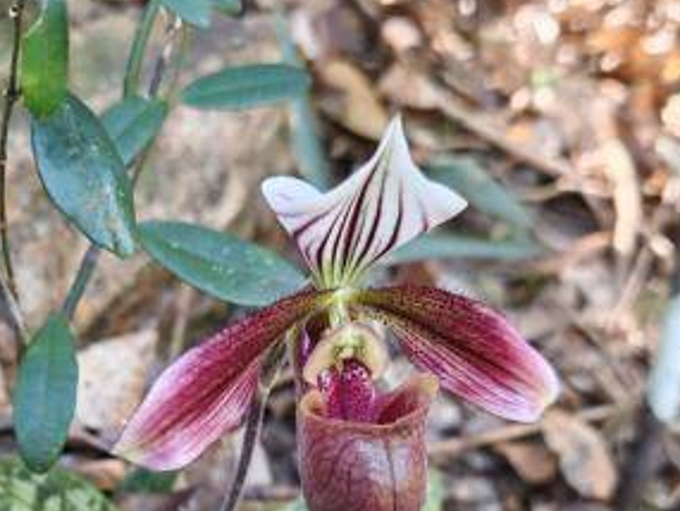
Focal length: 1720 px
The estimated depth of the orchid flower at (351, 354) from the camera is 47.4 centimeters.
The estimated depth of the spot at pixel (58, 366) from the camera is 47.5 centimeters.
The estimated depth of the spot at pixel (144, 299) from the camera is 66.9 centimeters.
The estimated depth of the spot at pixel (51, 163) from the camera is 44.2 centimeters.
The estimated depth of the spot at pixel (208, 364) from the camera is 45.1 centimeters.
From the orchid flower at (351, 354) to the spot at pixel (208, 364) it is 4.6 centimeters.
